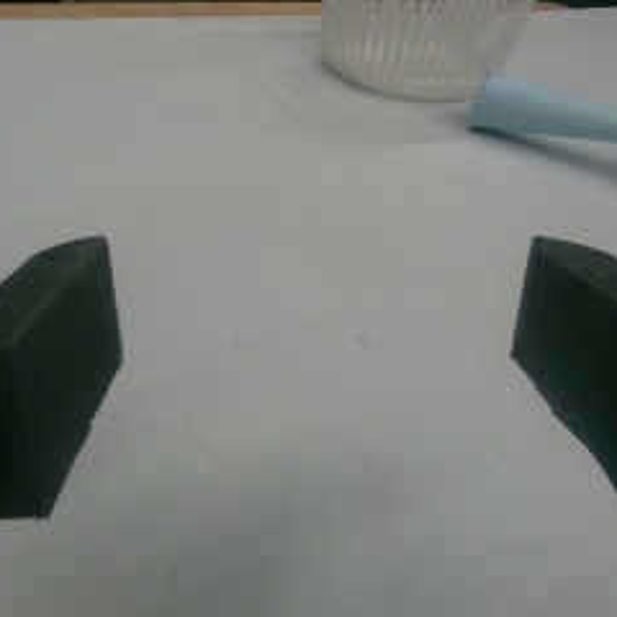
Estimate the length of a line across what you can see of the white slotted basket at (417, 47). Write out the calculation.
Actual span ~ 11.6 cm
Opposite edges: (322, 50), (510, 50)
Span in pixels = 510 - 322 = 188 px
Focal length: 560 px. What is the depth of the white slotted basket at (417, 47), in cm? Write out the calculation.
Depth = focal length * actual span / span in pixels = 560 * 11.6 / 188 = 34.6 cm
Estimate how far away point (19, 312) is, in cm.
7.6
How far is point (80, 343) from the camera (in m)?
0.088
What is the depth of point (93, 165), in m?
0.238
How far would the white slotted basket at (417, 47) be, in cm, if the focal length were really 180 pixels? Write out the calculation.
Depth = focal length * actual span / span in pixels = 180 * 11.6 / 188 = 11.1 cm
